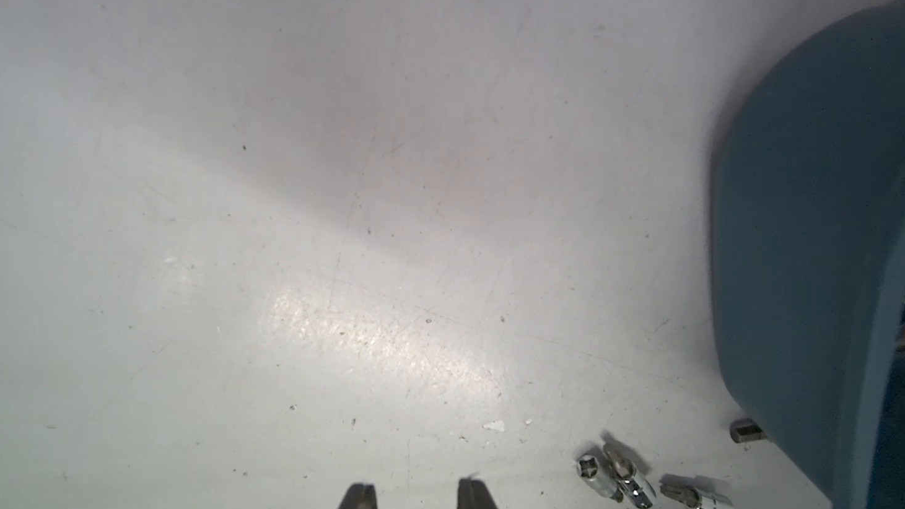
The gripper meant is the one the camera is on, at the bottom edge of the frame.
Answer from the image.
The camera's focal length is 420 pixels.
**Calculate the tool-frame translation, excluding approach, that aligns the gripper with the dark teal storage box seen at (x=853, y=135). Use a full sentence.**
To line the gripper up with the dark teal storage box seen at (x=853, y=135) in its own frame, it should move 11.3 cm to the right and 6.8 cm up.

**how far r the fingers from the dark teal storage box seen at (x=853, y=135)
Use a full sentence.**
The dark teal storage box seen at (x=853, y=135) sits 13.8 cm from the gripper's fingertips.

